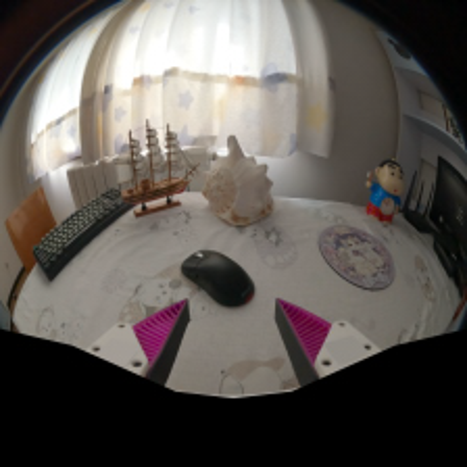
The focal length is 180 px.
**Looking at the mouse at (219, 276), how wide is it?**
6.2 centimetres or so.

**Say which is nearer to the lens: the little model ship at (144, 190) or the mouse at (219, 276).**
Going with the mouse.

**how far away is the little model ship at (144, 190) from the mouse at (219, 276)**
29.4 centimetres or so.

